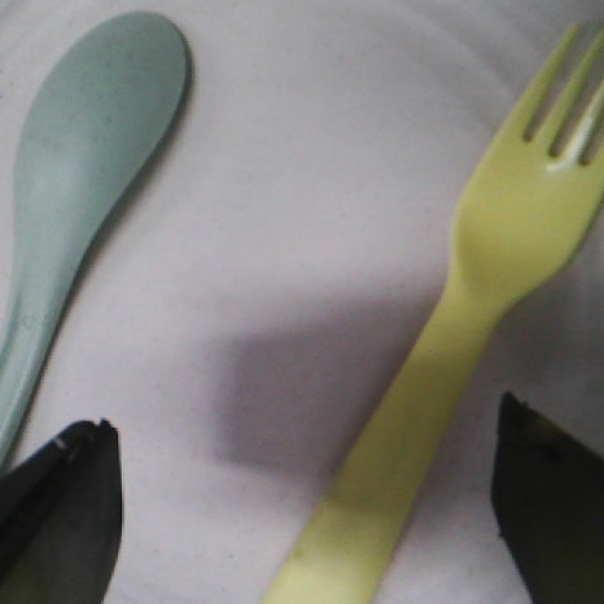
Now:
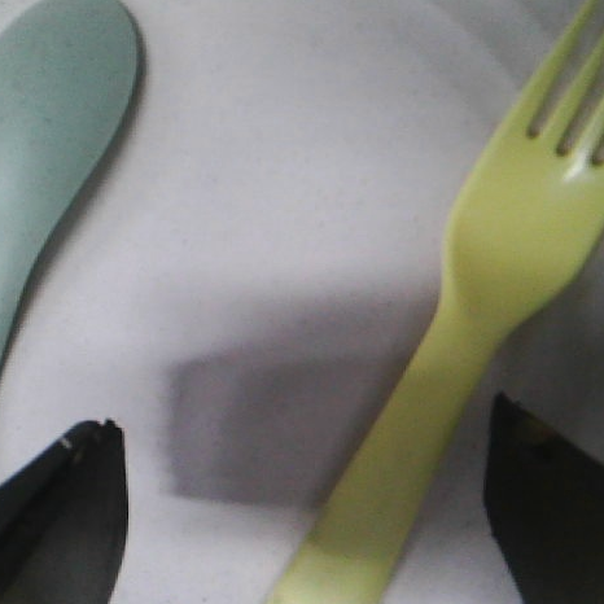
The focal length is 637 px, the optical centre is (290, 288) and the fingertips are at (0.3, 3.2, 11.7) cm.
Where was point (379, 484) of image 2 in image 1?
[391, 446]
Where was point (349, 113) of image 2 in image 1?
[369, 119]
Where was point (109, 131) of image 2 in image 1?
[159, 131]
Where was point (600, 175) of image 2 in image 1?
[587, 173]
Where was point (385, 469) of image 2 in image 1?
[394, 437]
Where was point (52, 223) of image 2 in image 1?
[107, 209]
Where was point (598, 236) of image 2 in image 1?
[586, 225]
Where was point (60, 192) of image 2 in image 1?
[115, 182]
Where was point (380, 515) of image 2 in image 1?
[389, 478]
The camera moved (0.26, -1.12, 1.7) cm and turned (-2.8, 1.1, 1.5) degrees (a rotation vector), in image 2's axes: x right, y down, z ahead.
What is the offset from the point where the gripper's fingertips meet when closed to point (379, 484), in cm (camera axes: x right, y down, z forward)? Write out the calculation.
In image 1: (391, 446)
Lens distortion: small
Corrected for the turn = (391, 446) rotated by (2.8, -1.1, -1.5) degrees = (381, 410)
Shift in y = 410 - 484 = -74 px
Pixels from centre = 410 - 288 = 122 px
Depth = (focal length * move down - pixels from centre * move ahead) / shift = (637 * (-1.12) - 122 * 1.7) / (-74) = (-713.44 - 207.4) / (-74) = -920.84 / (-74) = 12.4 cm
Right of the camera = (x - centre x) * depth / focal length = (379 - 290) * 12.4 / 637 = 1.7 cm
Down from the camera = (y - centre y) * depth / focal length = (484 - 288) * 12.4 / 637 = 3.8 cm
From the fingertips = (right, down, depth) - fingertips = (1.7, 3.8, 12.4) - (0.3, 3.2, 11.7) = (1.4, 0.6, 0.7) cm
Is that point where the fingertips would close? maybe
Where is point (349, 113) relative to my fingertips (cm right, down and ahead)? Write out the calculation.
In image 1: (369, 119)
Lens distortion: small
Corrected for the turn = (369, 119) rotated by (2.8, -1.1, -1.5) degrees = (353, 84)
Shift in y = 84 - 113 = -29 px
Pixels from centre = 84 - 288 = -204 px
Depth = (focal length * move down - pixels from centre * move ahead) / shift = (637 * (-1.12) - (-204) * 1.7) / (-29) = (-713.44 - (-346.8)) / (-29) = -366.64 / (-29) = 12.6 cm
Right of the camera = (x - centre x) * depth / focal length = (349 - 290) * 12.6 / 637 = 1.2 cm
Down from the camera = (y - centre y) * depth / focal length = (113 - 288) * 12.6 / 637 = -3.5 cm
From the fingertips = (right, down, depth) - fingertips = (1.2, -3.5, 12.6) - (0.3, 3.2, 11.7) = (0.9, -6.7, 0.9) cm
Is that point where the fingertips would close? no
